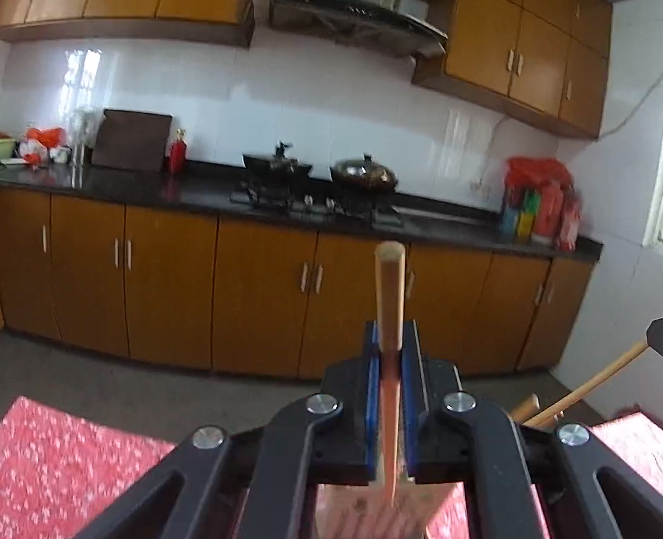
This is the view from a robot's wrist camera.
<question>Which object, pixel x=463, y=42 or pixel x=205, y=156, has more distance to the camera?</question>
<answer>It would be pixel x=205, y=156.</answer>
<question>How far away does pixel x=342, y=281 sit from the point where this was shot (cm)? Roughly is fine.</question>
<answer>Close to 146 centimeters.</answer>
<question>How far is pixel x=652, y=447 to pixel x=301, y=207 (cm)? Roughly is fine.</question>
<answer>I'd say 142 centimeters.</answer>
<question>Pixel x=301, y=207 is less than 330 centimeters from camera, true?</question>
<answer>yes</answer>
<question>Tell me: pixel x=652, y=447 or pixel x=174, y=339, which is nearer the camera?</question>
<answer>Pixel x=652, y=447 is closer to the camera.</answer>
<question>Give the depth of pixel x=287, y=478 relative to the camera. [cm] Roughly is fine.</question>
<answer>Its depth is about 6 centimeters.</answer>
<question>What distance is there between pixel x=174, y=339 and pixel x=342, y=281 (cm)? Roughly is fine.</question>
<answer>It's about 75 centimeters.</answer>
